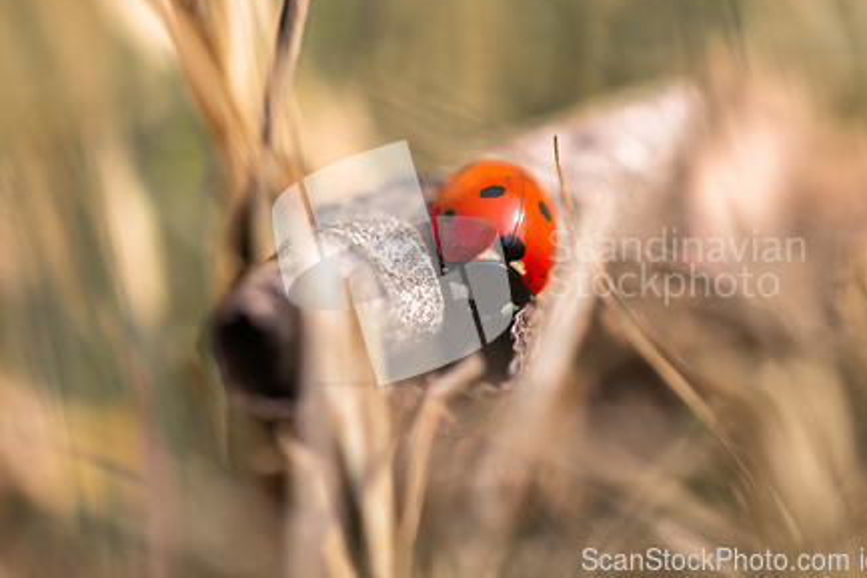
the dry grass blade located at x=669, y=369 depth estimate	3 cm
the red ladybug shell located at x=497, y=219 depth estimate	3 cm
the surface at x=165, y=471 depth estimate	3 cm
the surface at x=503, y=109 depth estimate	5 cm
